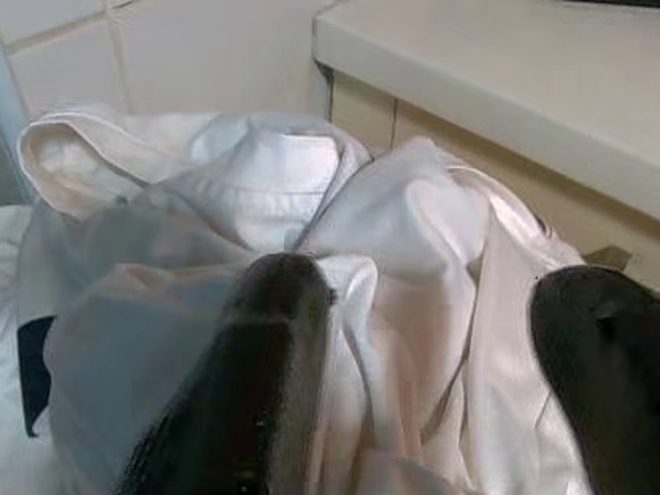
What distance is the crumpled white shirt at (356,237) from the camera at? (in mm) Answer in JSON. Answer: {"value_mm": 187}
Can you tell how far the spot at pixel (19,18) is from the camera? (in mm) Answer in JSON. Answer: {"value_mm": 297}
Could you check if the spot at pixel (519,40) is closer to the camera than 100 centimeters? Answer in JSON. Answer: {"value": true}
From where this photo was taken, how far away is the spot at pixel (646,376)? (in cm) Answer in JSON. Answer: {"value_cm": 6.8}
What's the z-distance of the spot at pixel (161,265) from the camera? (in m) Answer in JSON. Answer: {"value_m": 0.207}
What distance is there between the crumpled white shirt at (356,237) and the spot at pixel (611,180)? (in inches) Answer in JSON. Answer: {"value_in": 10.9}
